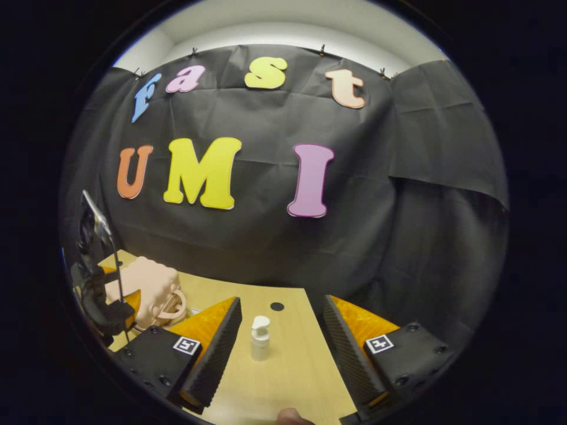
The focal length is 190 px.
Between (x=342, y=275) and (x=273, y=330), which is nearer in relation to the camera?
(x=273, y=330)

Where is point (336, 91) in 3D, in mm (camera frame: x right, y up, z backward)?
(252, 657, -668)

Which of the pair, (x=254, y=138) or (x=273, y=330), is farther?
(x=254, y=138)

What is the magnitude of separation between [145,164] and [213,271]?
0.683m

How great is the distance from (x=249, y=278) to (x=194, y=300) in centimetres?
27.3

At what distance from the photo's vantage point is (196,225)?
2.269ft

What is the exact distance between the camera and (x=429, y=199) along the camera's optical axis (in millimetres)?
605

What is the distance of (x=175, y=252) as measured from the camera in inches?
28.40

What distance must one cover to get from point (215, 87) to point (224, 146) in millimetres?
393

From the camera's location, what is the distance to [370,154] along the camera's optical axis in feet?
2.428

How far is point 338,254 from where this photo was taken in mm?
774

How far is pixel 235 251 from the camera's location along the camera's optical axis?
28.26 inches

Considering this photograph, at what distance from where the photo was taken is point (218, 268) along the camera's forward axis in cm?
73.6

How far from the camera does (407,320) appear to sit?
21.88 inches

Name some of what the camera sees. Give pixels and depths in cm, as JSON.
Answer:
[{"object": "pump bottle", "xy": [260, 338], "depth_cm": 32.3}, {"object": "suitcase", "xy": [147, 289], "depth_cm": 39.3}]

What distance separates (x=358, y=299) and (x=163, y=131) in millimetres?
1403

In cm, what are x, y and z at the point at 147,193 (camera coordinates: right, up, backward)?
(-65.8, 10.4, -70.3)
